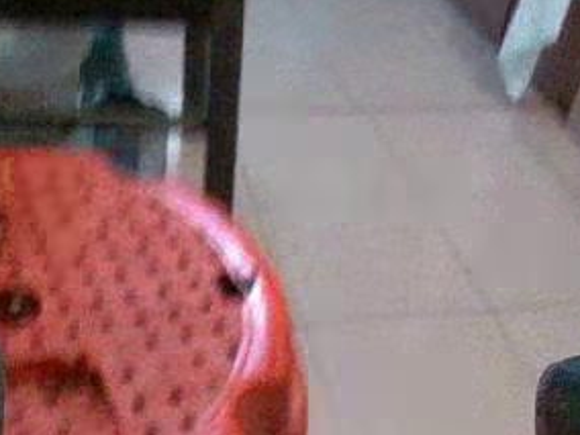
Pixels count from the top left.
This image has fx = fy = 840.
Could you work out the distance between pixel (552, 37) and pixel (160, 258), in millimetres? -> 1238 mm
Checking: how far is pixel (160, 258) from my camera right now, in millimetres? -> 446 mm
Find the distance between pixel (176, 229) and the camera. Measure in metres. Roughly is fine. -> 0.47 m
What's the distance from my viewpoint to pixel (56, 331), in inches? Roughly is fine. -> 15 in
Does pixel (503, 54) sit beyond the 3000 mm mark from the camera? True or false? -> false
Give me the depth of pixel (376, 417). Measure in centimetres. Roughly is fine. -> 96 cm
